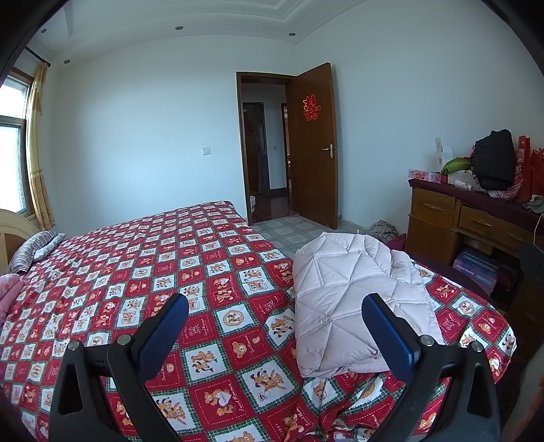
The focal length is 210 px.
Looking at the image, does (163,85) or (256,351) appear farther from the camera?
(163,85)

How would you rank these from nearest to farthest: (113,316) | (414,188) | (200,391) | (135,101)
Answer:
(200,391)
(113,316)
(414,188)
(135,101)

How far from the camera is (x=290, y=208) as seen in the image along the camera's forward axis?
3559 mm

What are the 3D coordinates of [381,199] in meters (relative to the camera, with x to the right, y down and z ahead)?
(1.038, -0.333, 1.833)

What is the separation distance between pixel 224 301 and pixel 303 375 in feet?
1.01

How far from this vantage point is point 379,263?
15.12 inches

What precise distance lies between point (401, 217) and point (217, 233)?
1591 mm

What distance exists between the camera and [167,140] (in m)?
2.03

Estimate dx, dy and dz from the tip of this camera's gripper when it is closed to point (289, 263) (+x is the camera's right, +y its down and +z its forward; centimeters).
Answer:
(4.7, 6.2, 54.2)

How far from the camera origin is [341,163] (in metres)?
2.23

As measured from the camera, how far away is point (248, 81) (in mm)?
2329

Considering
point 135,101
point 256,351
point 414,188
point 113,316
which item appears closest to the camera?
point 256,351

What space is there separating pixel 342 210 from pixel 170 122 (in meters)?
2.33

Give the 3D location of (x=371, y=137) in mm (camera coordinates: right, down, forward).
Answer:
(942, -936, 1727)

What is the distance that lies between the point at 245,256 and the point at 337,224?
193.7 centimetres

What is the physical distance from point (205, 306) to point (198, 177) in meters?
2.18

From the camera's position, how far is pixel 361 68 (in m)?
1.48

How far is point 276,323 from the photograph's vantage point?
42.9 cm

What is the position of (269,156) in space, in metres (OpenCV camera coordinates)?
(-0.121, -1.649, 4.251)

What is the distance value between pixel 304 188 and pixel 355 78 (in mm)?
1666

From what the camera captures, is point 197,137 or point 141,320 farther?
point 197,137

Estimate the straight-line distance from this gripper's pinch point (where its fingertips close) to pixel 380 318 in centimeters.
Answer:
6.8

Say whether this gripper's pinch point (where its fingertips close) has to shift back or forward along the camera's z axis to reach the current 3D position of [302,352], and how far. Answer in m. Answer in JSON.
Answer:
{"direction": "forward", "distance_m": 0.155}

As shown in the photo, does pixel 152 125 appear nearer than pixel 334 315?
No

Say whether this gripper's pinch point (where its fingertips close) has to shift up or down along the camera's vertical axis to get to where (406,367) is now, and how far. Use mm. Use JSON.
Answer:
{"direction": "down", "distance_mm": 18}

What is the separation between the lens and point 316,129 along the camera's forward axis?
227.7 cm

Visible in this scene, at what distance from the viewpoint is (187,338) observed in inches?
15.43
